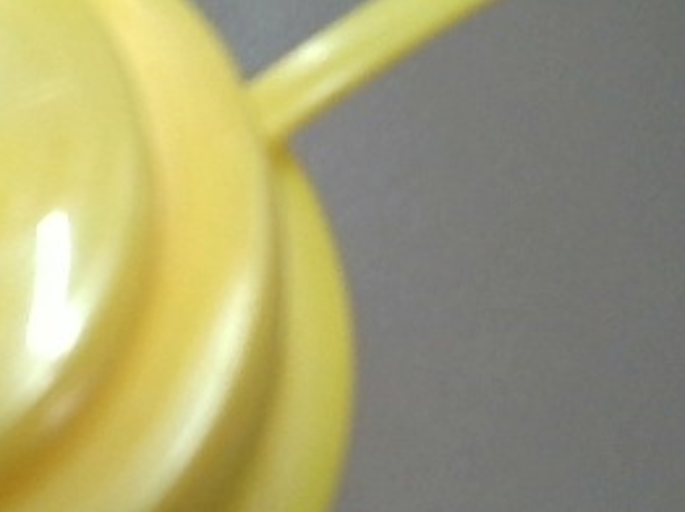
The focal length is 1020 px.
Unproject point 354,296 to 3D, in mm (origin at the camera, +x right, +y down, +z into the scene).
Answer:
(3, 13, 325)

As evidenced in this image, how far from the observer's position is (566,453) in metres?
0.322

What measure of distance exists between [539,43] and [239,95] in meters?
0.275

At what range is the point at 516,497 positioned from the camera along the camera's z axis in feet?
1.045

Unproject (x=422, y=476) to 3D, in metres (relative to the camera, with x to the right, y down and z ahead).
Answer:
(0.024, 0.068, 0.317)

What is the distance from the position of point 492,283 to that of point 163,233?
0.860 feet

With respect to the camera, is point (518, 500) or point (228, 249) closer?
point (228, 249)

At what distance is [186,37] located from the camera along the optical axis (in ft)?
0.283

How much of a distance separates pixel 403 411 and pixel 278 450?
0.238m

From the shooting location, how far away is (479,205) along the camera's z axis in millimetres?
334

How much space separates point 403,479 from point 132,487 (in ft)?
0.835

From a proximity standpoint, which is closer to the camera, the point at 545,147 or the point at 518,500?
the point at 518,500

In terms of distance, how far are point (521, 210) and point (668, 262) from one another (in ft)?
0.156

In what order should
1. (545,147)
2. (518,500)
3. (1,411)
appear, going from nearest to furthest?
(1,411)
(518,500)
(545,147)

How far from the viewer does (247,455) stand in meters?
0.081

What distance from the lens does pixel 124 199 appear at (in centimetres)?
7.3

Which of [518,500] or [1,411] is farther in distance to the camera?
[518,500]

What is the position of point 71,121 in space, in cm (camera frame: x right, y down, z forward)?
(-2.0, -1.0, 7.4)

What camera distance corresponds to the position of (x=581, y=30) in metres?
0.348

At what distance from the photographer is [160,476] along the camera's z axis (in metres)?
0.070

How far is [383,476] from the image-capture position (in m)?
0.316

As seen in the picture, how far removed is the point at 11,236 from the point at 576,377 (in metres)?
0.277

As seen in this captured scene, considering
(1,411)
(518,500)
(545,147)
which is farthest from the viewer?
(545,147)
